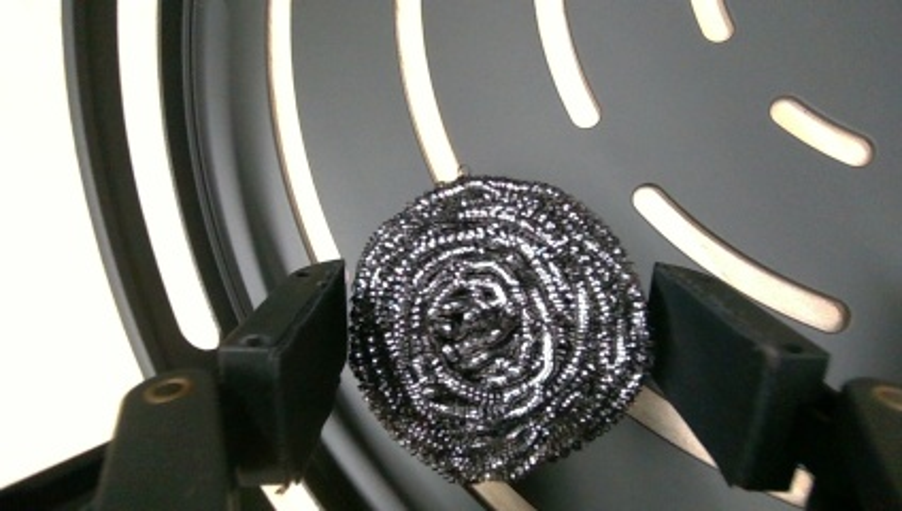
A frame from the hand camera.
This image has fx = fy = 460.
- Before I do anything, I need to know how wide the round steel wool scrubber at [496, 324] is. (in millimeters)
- My estimate is 50 millimeters.
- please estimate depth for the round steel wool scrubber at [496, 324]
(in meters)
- Estimated at 0.07 meters.
